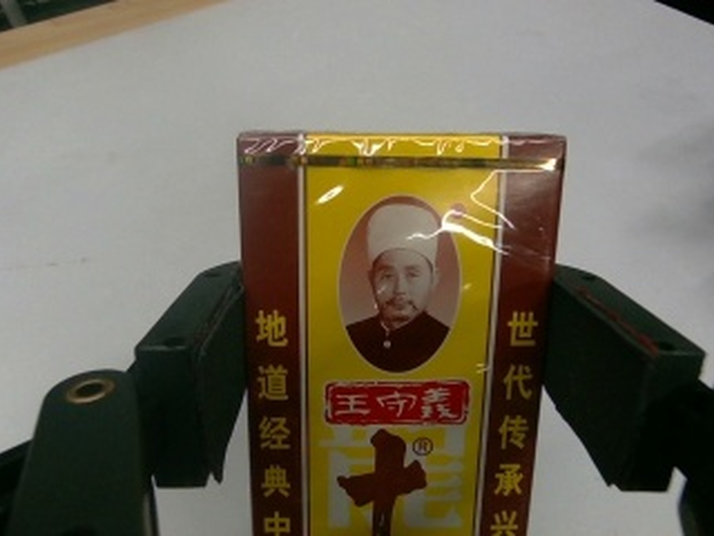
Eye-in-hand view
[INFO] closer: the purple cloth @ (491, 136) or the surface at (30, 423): Not in view.
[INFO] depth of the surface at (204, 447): 6.8 centimeters.
